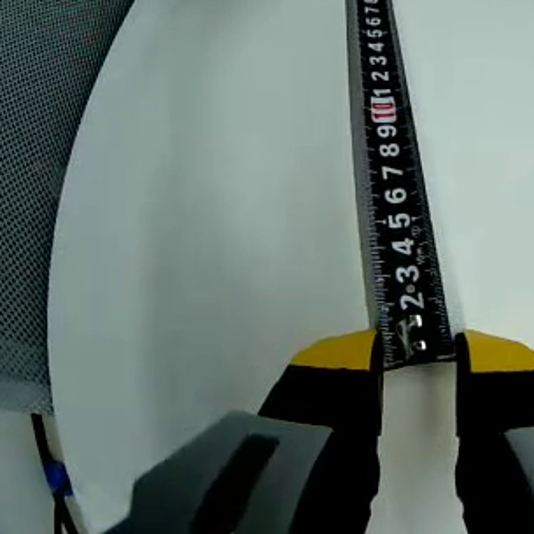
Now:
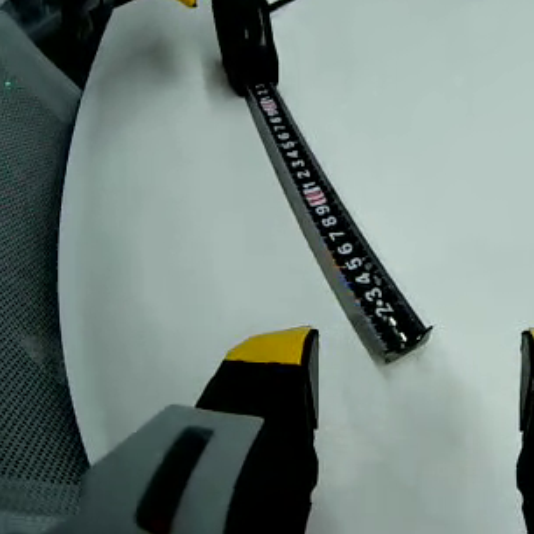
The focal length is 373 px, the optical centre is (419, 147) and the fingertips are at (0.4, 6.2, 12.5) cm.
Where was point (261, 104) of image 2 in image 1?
out of view
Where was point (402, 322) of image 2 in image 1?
[428, 327]
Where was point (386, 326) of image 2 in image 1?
[402, 326]
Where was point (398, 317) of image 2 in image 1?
[426, 318]
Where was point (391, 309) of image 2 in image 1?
[422, 303]
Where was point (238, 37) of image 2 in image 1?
out of view
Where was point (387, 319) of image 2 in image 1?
[411, 316]
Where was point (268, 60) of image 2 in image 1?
out of view
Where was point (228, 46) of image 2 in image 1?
out of view
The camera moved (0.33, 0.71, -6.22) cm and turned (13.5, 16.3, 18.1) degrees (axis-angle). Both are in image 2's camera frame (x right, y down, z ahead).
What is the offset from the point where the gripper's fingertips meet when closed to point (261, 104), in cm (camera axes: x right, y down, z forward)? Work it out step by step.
Match in image 1: out of view, so can't triangulate
Depth ≈ 26.6 cm
Right of the camera ≈ -12.1 cm
Down from the camera ≈ -3.4 cm
From the fingertips = (right, down, depth) − fingertips = (-12.1, -3.4, 26.6) − (0.4, 6.2, 12.5) = (-12.5, -9.6, 14.1) cm
Between the fingers? no
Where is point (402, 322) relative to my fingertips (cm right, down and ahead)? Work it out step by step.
Match in image 1: (428, 327)
Lens distortion: noticeable, but triangulation still works here
Without the rotation = (428, 327) rotated by (-13.5, -16.3, -18.1) degrees = (396, 458)
Shift in y = 458 − 322 = 136 px
Pixels from centre = 458 − 147 = 311 px
Depth = (focal length × move down − pixels from centre × move ahead) ÷ shift = (373 × 0.71 − 311 × (-6.22)) ÷ 136 = (264.83 − (-1934.42)) ÷ 136 = 2199.25 ÷ 136 = 16.2 cm
Right of the camera ≈ -0.8 cm
Down from the camera ≈ 8.2 cm
From the fingertips = (right, down, depth) − fingertips = (-0.8, 8.2, 16.2) − (0.4, 6.2, 12.5) = (-1.2, 2.0, 3.7) cm
Between the fingers? no
